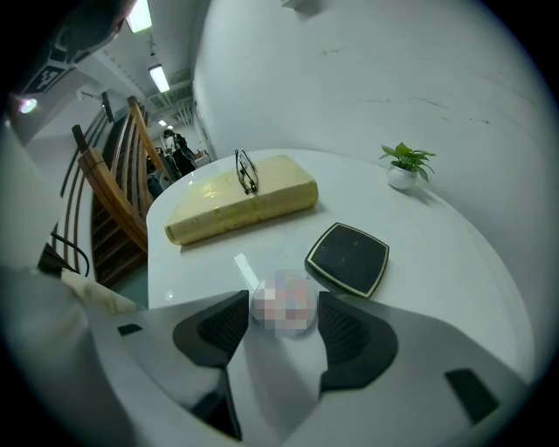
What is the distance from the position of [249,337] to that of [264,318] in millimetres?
22

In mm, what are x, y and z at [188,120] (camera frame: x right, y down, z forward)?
(-3479, -4036, 3542)

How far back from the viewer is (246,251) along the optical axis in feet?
0.533

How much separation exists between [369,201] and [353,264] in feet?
0.468

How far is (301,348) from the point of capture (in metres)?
0.082

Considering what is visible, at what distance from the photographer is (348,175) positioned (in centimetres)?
26.6

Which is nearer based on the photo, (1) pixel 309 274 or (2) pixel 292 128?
(1) pixel 309 274

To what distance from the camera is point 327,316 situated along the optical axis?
0.254ft

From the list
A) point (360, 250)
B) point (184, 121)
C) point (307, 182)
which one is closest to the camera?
point (360, 250)

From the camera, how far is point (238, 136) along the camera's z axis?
3.334ft

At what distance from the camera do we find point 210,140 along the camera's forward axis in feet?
7.910

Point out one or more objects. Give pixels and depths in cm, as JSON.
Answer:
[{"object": "square black compact", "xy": [348, 257], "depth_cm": 11.2}, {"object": "small round pink makeup pot", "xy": [284, 298], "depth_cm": 10.0}, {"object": "yellow book", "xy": [240, 202], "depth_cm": 16.8}]

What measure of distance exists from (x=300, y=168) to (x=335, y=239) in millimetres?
143

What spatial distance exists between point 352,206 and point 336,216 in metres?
0.037

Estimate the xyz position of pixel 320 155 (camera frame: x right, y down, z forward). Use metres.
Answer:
(0.127, -0.227, 0.382)

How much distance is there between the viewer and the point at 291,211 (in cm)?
19.5

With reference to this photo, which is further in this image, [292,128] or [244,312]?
[292,128]

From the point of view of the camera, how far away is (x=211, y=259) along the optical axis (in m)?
0.161
